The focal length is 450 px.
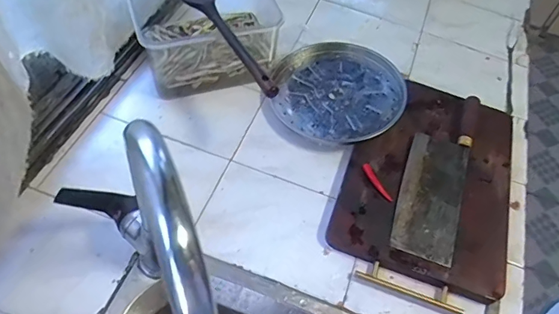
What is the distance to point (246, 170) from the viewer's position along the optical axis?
2.216 ft

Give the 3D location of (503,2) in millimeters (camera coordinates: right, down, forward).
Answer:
(472, -326, 902)

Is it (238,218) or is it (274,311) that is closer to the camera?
(274,311)

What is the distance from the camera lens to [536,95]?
1.758 metres

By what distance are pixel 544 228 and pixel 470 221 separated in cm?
101.7

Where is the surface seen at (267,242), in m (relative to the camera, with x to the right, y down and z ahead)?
(-0.016, 0.118, 0.623)

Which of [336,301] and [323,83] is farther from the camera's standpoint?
[323,83]

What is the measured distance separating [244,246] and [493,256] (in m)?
0.348

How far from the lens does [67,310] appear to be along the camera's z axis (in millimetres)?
566

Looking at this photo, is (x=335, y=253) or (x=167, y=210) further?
(x=335, y=253)

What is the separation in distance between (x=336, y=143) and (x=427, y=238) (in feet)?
0.636

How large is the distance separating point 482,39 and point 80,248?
2.604 feet

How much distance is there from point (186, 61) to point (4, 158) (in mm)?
300

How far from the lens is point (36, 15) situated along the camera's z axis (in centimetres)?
56.0

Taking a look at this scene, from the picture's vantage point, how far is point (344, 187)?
646mm

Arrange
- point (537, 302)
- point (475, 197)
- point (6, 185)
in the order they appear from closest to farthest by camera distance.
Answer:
point (6, 185) → point (475, 197) → point (537, 302)

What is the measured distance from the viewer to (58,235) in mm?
605

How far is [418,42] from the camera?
85.1cm

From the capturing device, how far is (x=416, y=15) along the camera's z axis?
99.4cm

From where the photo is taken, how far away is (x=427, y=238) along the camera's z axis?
60.9 cm

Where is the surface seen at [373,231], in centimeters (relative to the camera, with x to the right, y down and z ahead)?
(13.0, 10.2, 61.2)

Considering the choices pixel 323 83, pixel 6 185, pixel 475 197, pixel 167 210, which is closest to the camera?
pixel 167 210

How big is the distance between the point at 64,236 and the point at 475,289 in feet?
1.790
